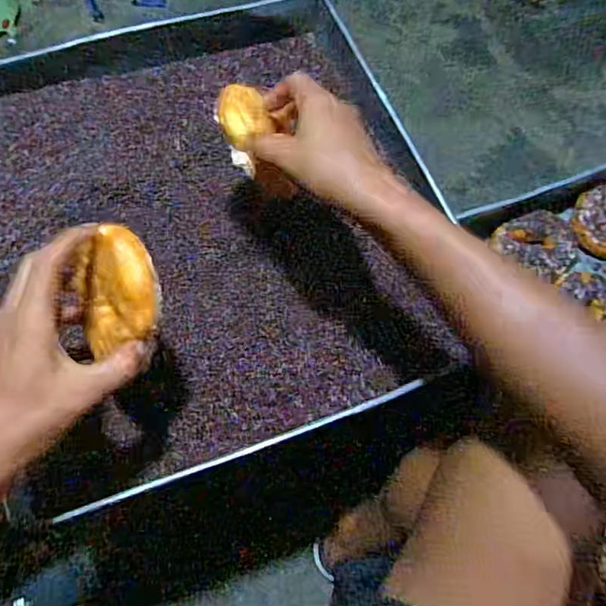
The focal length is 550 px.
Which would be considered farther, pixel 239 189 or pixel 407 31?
pixel 407 31

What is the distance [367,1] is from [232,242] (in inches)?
43.79

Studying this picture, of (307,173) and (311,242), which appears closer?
(307,173)

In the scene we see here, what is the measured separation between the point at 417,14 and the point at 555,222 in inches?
33.29

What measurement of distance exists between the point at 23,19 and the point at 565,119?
119.4 centimetres

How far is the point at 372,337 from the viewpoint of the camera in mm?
520

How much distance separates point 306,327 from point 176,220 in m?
0.175

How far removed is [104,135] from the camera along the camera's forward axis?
23.20 inches

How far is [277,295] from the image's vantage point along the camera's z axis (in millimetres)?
525

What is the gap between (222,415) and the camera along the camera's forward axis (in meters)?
0.492

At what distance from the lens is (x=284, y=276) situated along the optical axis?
1.739 ft

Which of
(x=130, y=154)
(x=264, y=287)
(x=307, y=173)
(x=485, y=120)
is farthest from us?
(x=485, y=120)

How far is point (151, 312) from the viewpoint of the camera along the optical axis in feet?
1.177

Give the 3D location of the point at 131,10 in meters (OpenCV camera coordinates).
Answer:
(-0.415, -0.708, 1.257)

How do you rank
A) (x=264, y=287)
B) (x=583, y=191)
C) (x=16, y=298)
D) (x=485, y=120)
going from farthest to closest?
(x=485, y=120), (x=583, y=191), (x=264, y=287), (x=16, y=298)

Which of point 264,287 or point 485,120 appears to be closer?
point 264,287

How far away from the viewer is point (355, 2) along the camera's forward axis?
138.5 cm

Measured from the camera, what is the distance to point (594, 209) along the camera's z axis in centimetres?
72.1

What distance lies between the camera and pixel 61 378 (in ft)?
1.094

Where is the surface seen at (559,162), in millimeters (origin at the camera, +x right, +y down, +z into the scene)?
(502, -277, 1093)

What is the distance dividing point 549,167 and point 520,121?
12.9 centimetres

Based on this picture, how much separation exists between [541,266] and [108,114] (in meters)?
0.553

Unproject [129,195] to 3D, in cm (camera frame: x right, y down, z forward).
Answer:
(-18.4, -11.5, 56.2)
